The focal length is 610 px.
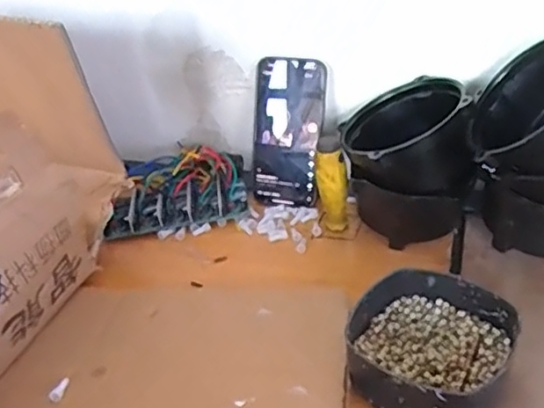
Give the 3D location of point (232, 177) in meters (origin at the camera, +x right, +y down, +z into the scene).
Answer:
(-0.046, -0.032, 0.722)

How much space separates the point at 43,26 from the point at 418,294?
39.5 cm

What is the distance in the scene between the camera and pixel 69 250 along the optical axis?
566 mm

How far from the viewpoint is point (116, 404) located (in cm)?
47.7

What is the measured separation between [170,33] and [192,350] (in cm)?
42.2

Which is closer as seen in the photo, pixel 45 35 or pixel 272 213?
pixel 45 35

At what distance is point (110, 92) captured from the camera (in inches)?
30.82

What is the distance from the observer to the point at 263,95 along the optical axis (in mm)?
704

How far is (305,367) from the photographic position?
48.6cm

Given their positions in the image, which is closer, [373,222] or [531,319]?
[531,319]

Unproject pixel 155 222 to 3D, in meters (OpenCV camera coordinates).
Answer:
(-0.131, 0.021, 0.690)

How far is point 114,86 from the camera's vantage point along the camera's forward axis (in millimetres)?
779

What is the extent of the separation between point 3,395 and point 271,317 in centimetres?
22.6

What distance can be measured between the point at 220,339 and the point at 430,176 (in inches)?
9.74

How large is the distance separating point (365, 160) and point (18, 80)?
33.8 cm

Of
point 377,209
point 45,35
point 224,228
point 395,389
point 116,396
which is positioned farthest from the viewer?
point 224,228

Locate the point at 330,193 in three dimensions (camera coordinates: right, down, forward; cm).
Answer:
(6.0, -1.0, 62.4)

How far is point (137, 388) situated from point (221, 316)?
9.6 centimetres

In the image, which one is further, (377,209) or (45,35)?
(377,209)

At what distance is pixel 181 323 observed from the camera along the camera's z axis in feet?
1.783

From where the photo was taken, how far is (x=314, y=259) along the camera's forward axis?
615 mm

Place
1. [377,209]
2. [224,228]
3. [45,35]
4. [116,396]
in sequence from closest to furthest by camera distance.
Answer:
[116,396] → [45,35] → [377,209] → [224,228]

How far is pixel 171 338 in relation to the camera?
1.730 feet
